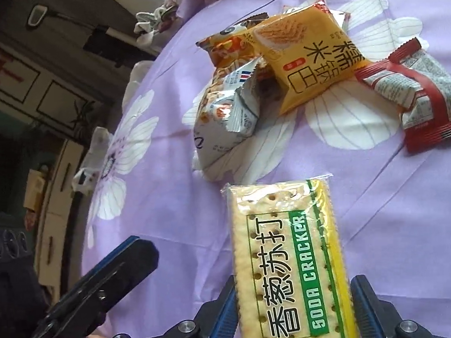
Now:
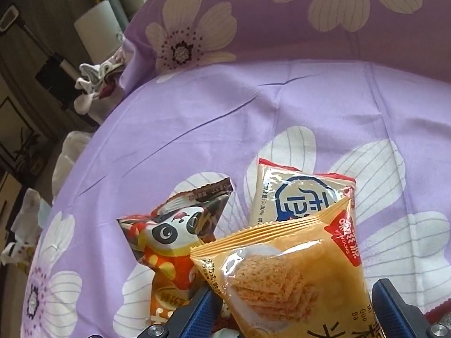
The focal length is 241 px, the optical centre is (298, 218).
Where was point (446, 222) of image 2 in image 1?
[420, 21]
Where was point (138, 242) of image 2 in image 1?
[209, 42]
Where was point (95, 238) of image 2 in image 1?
[172, 89]
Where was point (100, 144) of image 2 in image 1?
[170, 48]
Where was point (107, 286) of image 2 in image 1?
[180, 106]
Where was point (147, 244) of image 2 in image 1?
[214, 40]
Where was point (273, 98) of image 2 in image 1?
out of view
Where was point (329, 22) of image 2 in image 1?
out of view
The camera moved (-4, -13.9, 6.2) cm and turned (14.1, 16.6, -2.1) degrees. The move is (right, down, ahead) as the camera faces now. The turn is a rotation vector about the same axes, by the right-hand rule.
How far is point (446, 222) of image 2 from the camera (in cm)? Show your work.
Same point in image 1: (420, 21)
Lens distortion: too large to triangulate
Depth ≈ 15.0 cm
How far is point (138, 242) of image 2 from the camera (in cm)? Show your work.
Same point in image 1: (209, 42)
Lens distortion: too large to triangulate
Depth ≈ 11.2 cm
